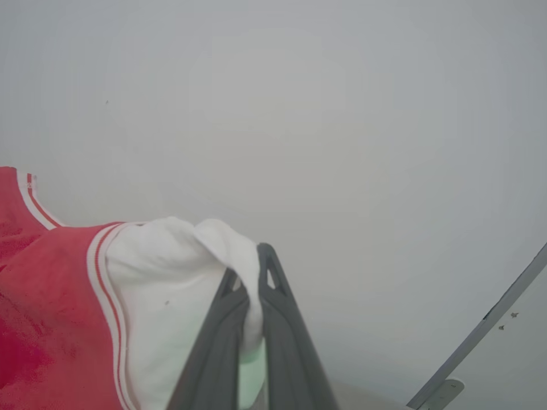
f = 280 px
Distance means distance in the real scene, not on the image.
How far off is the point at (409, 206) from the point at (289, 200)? Estimated: 19.6 centimetres.
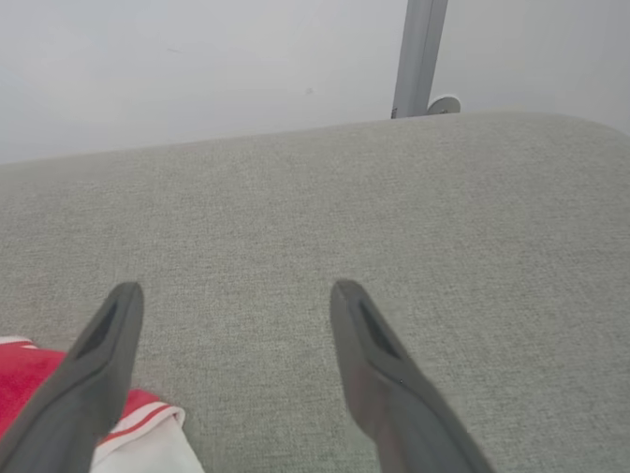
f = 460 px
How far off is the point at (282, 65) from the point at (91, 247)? Estimated: 33.4 centimetres.
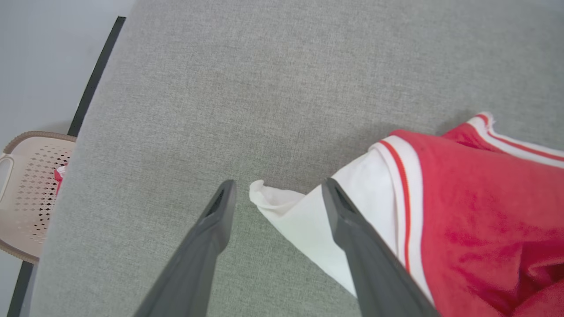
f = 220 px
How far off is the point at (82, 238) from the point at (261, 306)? Estimated: 15.2 centimetres.
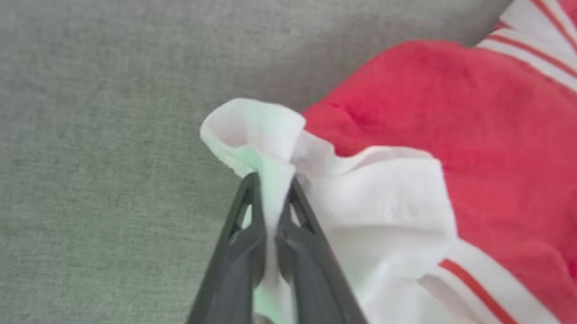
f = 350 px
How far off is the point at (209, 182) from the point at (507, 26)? Estimated: 16.6 centimetres.
